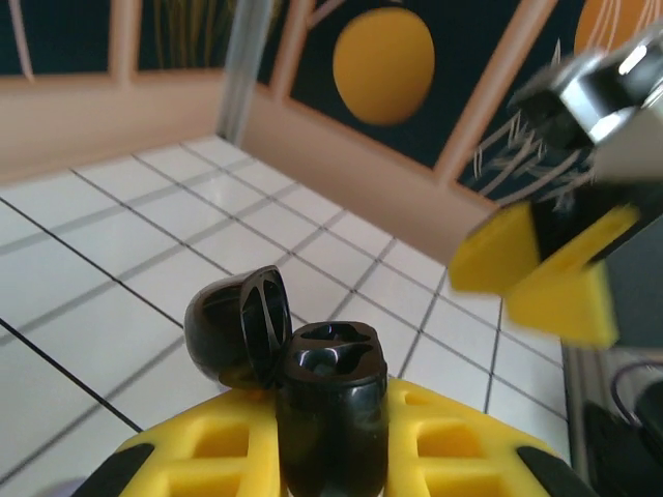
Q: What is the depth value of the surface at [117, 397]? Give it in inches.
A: 12.9 inches
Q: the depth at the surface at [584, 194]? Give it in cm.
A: 21.4 centimeters
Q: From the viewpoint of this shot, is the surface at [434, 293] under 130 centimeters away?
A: Yes
